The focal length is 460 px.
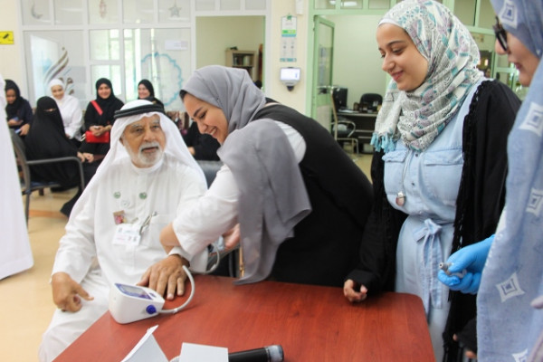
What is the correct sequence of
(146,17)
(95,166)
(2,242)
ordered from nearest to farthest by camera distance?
1. (2,242)
2. (95,166)
3. (146,17)

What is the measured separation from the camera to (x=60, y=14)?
23.4 ft

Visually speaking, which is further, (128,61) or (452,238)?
(128,61)

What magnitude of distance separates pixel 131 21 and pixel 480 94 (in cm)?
667

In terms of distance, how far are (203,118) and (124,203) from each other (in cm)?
68

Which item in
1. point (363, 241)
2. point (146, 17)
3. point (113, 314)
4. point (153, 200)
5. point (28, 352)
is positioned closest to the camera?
point (113, 314)

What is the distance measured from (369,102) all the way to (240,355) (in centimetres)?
929

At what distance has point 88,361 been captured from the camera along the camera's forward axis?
101 centimetres

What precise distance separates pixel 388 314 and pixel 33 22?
7.84 m

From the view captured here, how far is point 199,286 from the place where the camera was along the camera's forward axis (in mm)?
1411

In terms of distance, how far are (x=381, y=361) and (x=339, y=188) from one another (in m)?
0.54

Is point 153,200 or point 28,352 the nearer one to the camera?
point 153,200

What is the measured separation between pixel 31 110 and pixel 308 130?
20.9ft

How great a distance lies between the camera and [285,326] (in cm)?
116

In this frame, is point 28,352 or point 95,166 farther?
point 95,166

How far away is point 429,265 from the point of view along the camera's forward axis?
1361 mm

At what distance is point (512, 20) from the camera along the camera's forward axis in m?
0.70

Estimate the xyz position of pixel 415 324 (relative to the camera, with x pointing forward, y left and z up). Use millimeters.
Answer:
(1166, -368, -366)

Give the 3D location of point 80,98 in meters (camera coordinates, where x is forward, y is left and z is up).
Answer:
(7.33, 3.07, 1.33)

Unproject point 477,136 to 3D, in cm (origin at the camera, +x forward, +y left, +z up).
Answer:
(122, -55, 12)

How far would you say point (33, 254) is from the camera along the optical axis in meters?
3.90

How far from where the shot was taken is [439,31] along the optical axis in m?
1.32

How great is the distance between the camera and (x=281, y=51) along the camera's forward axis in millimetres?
6367
